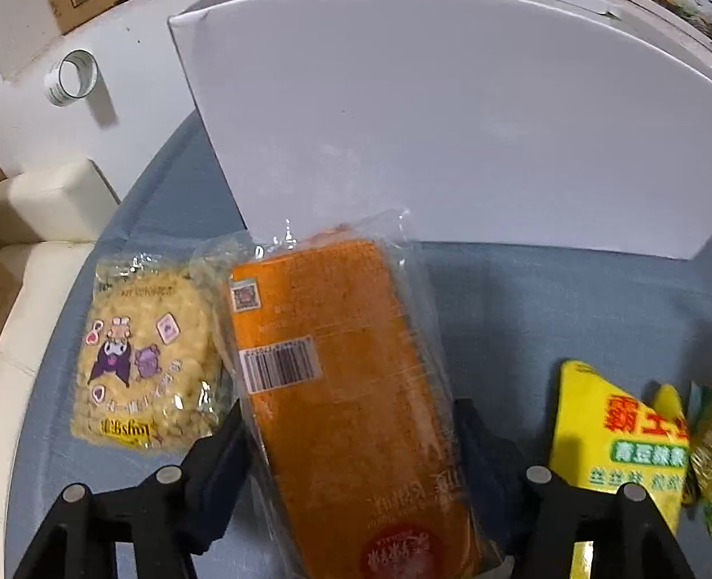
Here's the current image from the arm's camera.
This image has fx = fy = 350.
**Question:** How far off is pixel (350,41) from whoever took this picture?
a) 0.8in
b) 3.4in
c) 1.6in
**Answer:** b)

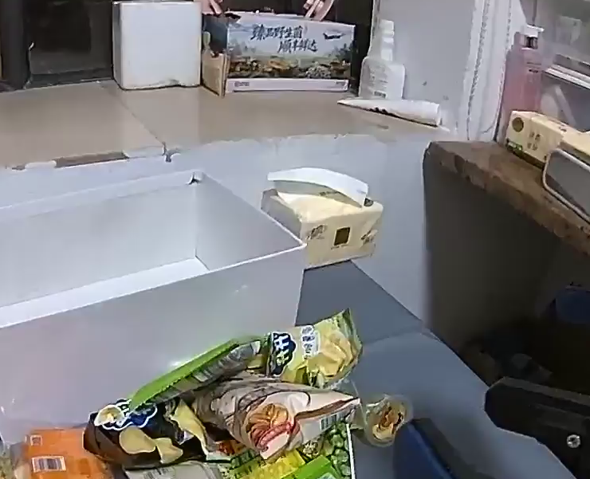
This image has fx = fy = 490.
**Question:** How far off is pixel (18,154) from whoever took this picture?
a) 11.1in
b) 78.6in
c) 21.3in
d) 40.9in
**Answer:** c)

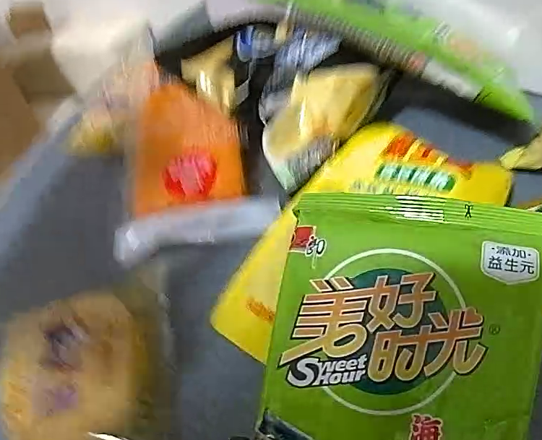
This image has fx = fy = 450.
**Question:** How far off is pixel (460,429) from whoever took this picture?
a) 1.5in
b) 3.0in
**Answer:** b)

